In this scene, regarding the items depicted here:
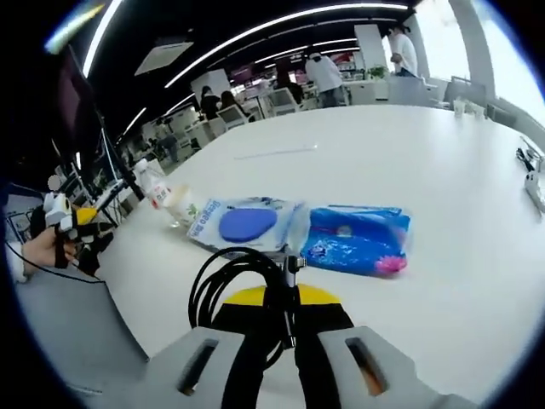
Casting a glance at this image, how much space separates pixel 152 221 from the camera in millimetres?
444

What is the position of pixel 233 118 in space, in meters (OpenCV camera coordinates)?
(-0.779, -1.486, 2.663)

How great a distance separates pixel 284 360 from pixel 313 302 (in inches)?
4.27

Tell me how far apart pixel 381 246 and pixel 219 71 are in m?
6.67

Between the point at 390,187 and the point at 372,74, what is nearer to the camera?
the point at 390,187

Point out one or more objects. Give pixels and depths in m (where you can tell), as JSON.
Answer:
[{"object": "coiled black cable", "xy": [226, 277]}, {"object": "bottle", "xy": [170, 200], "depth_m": 0.309}, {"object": "blue packet", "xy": [358, 239], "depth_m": 0.205}, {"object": "disc pack", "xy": [245, 224], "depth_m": 0.288}, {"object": "thin white strip", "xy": [277, 153], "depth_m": 0.516}, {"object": "table", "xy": [443, 153]}]

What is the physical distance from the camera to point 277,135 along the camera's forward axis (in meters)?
0.68

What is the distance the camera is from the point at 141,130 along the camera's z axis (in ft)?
13.32

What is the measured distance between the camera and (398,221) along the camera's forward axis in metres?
0.18

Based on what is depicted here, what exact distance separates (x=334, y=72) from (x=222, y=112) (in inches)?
74.33

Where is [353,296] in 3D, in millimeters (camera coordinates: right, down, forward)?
(78, 94, 163)

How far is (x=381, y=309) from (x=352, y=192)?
0.648 ft

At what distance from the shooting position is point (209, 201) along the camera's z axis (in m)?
0.35

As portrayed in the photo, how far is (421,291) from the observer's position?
13.3 cm

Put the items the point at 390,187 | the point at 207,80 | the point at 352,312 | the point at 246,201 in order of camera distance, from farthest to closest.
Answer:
the point at 207,80
the point at 246,201
the point at 390,187
the point at 352,312

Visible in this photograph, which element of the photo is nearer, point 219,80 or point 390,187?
point 390,187

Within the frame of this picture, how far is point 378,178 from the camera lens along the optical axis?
0.974ft

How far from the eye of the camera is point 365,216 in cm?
20.5
